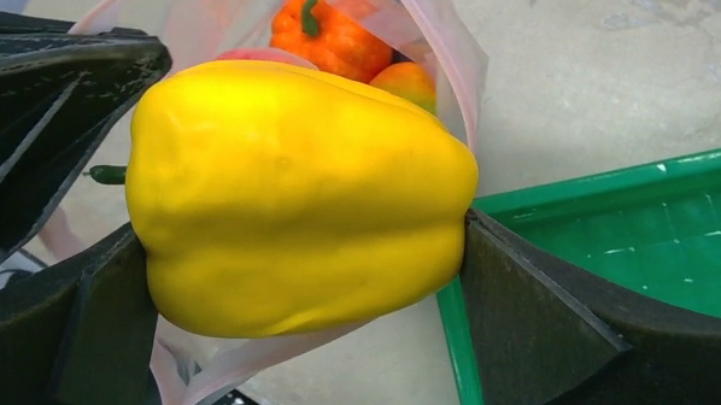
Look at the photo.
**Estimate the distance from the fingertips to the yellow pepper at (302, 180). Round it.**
approximately 5 centimeters

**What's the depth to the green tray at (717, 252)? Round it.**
approximately 33 centimeters

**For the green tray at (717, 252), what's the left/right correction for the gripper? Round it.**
26 centimeters right

